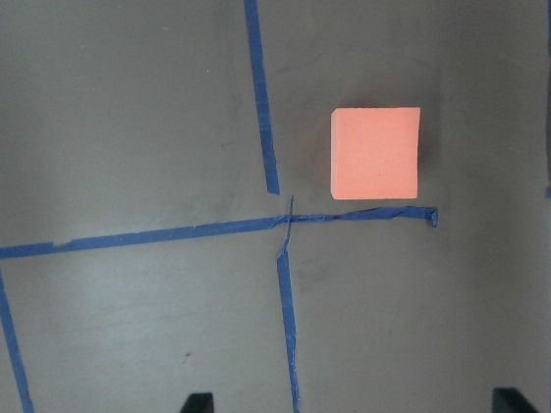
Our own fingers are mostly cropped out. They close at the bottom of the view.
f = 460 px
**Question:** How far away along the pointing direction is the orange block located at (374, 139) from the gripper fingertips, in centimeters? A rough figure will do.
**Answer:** Roughly 17 centimeters.

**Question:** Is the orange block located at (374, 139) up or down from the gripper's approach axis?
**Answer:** Up.

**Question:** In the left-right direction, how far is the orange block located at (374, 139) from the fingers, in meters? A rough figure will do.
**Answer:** Right 0.03 meters.

